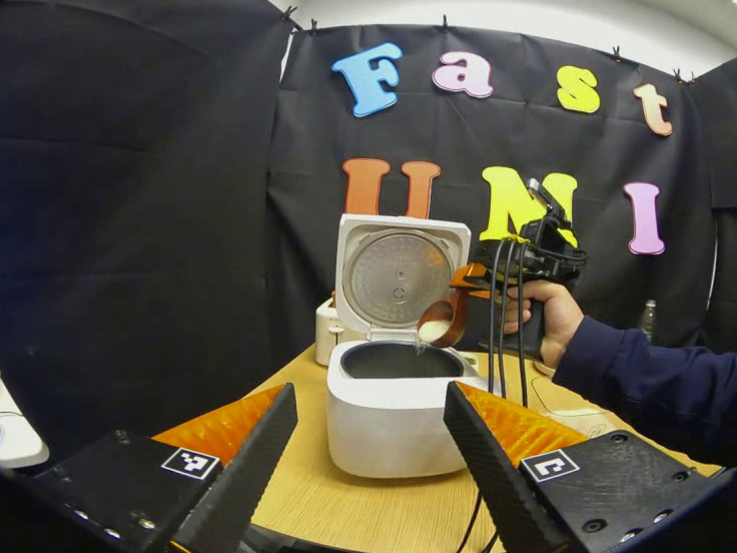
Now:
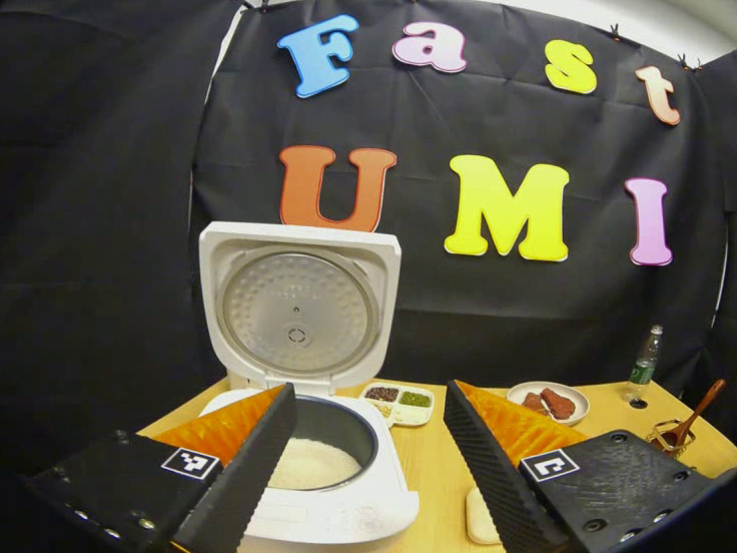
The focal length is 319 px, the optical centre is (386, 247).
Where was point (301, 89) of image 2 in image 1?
[357, 109]
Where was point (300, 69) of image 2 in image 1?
[355, 91]
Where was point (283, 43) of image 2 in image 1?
[337, 67]
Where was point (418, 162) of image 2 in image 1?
[456, 173]
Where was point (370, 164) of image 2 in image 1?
[418, 174]
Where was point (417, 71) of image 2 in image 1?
[453, 96]
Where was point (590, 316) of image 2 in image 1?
[597, 297]
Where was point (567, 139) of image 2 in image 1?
[575, 152]
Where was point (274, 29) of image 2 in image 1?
[326, 52]
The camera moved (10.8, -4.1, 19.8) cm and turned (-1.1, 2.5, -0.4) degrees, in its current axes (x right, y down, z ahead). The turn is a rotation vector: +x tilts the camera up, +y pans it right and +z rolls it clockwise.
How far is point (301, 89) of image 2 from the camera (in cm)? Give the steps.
Same point in image 1: (357, 109)
Lens distortion: too large to triangulate
Depth by eye: about 82.7 cm
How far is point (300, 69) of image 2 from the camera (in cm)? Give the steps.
Same point in image 1: (355, 91)
Lens distortion: too large to triangulate
Depth by eye: about 82.2 cm
